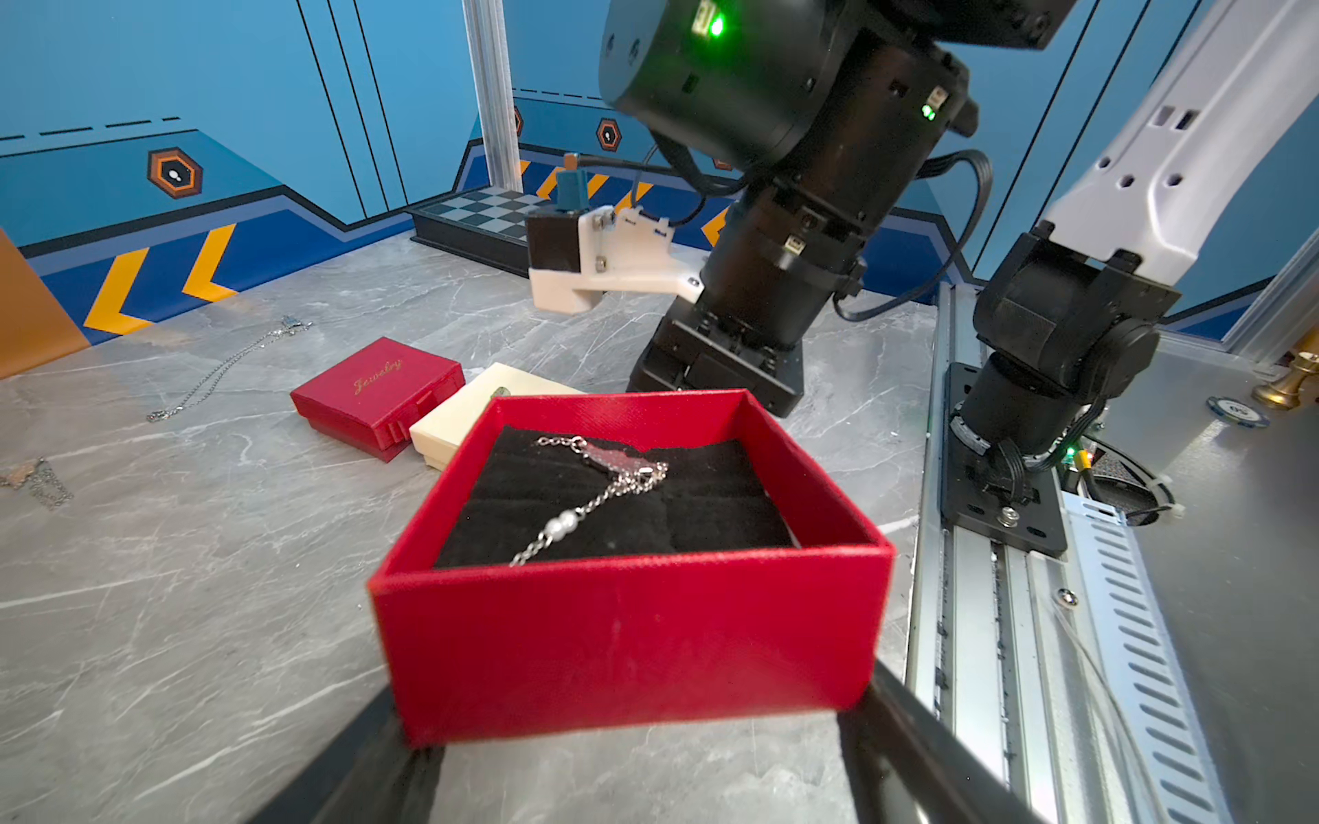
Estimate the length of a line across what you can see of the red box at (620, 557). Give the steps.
Real size ~ 7.2 cm
Edges: (369, 580), (881, 534)
Size in the image = sqrt((881 - 369)**2 + (580 - 534)**2) = 514 px
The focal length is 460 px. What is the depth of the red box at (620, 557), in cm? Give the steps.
Distance = focal length * real size / size in the image = 460 * 7.2 / 514 = 6.4 cm
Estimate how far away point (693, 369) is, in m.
0.19
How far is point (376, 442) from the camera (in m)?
0.32
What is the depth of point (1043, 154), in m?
0.49
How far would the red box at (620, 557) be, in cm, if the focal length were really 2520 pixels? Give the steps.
Distance = focal length * real size / size in the image = 2520 * 7.2 / 514 = 35.3 cm
